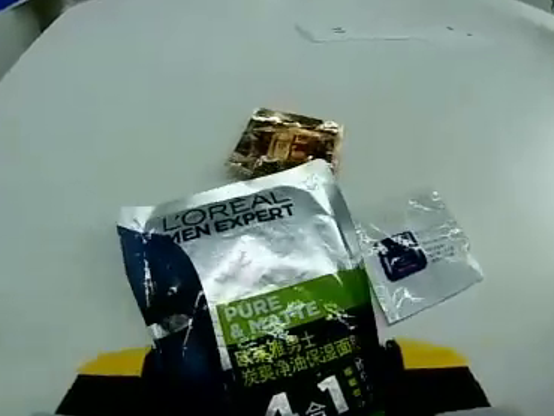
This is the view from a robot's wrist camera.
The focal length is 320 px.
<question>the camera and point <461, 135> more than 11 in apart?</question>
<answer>Nope</answer>
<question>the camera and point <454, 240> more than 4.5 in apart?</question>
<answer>Yep</answer>
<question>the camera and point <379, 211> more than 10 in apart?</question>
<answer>Nope</answer>
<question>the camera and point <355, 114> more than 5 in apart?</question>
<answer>Yep</answer>
